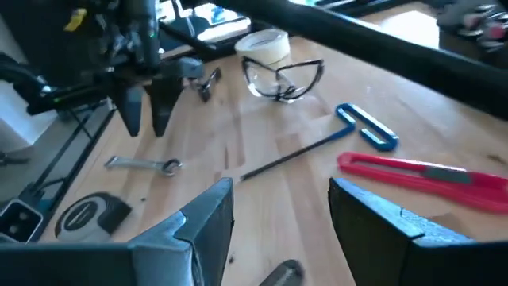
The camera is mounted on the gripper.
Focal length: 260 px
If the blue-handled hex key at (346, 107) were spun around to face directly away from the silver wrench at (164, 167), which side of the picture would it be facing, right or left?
right

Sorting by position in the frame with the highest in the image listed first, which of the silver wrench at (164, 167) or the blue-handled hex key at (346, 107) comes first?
the blue-handled hex key

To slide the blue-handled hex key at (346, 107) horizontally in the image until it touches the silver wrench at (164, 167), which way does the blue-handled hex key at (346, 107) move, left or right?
left

